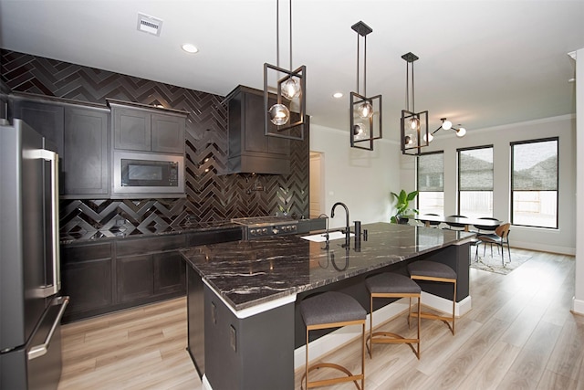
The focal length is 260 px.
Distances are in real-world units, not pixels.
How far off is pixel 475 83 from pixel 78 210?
5439 mm

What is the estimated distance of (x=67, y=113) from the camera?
2.86m

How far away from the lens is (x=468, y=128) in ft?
21.0

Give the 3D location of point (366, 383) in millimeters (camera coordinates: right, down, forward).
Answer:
(535, 1351, 1893)

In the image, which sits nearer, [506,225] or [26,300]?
[26,300]

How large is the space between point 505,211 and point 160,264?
7.25 metres

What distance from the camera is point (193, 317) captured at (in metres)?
2.05

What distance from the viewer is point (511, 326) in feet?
8.77

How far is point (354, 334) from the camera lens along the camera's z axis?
2434 millimetres

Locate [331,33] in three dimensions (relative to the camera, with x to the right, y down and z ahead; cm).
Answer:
(38, -155, 252)

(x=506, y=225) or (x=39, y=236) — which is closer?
(x=39, y=236)

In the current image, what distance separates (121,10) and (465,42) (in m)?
3.20

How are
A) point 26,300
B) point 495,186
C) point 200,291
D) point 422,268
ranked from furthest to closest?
point 495,186
point 422,268
point 200,291
point 26,300

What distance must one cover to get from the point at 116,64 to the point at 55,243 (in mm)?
2404

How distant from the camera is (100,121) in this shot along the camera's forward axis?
3053 mm

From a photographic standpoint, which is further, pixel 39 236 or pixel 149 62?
pixel 149 62

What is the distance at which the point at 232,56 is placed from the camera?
2963 mm

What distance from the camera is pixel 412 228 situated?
10.2ft

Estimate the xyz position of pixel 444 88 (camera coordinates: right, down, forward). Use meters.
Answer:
(2.24, -1.57, 3.86)

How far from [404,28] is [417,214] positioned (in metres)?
6.34

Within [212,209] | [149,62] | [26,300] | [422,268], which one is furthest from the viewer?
[212,209]

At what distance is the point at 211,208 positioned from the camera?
4.09 m

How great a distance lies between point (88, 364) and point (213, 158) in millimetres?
2810
